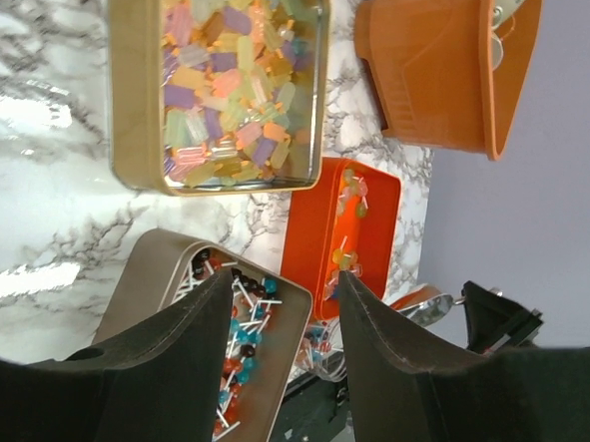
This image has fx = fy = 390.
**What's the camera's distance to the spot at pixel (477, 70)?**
Its depth is about 0.432 m.

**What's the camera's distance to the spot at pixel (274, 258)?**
Its depth is about 0.439 m.

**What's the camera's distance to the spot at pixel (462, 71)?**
Its depth is about 0.444 m.

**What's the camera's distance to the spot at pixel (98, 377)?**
Its depth is about 0.050 m.

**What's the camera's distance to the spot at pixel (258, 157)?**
Its depth is about 0.367 m.

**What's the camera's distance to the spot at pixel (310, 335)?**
Its depth is about 0.479 m.

